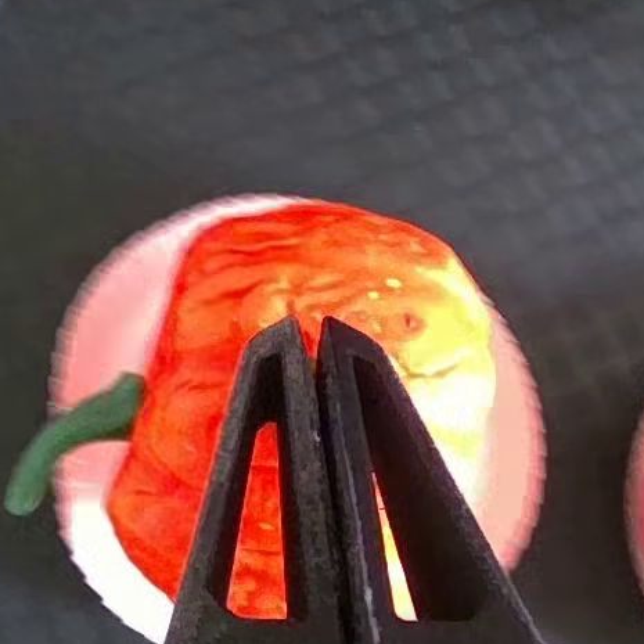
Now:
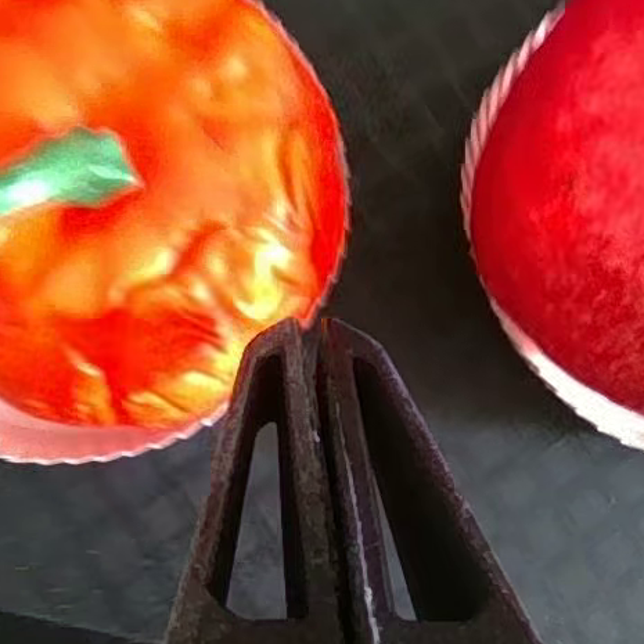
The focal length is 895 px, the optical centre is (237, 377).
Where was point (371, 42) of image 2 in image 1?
[559, 326]
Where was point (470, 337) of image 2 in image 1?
[617, 598]
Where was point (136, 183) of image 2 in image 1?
hidden
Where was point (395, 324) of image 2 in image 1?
[557, 581]
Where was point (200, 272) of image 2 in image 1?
hidden
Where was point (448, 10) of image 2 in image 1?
[625, 306]
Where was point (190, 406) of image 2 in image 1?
out of view
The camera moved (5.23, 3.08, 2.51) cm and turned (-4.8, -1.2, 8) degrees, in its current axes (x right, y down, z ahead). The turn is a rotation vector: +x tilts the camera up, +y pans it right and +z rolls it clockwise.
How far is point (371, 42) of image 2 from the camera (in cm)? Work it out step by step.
Match in image 1: (559, 326)
Lens distortion: small
Without the rotation = (559, 326) rotated by (4.8, 1.2, -8) degrees = (568, 203)
Disparity in x = 568 - 371 = 197 px
Pixels from centre = 568 - 237 = 331 px
Depth = (focal length × move right - pixels from centre × move ahead) / disparity = (895 × 5.23 - 331 × 2.51) / 197 = (4680.85 - 830.81) / 197 = 3850.04 / 197 = 19.5 cm
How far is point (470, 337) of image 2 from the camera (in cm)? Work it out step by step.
Match in image 1: (617, 598)
Lens distortion: small
Without the rotation = (617, 598) rotated by (4.8, 1.2, -8) degrees = (655, 466)
Disparity in x = 655 - 470 = 185 px
Pixels from centre = 655 - 237 = 418 px
Depth = (focal length × move right - pixels from centre × move ahead) / disparity = (895 × 5.23 - 418 × 2.51) / 185 = (4680.85 - 1049.18) / 185 = 3631.67 / 185 = 19.6 cm
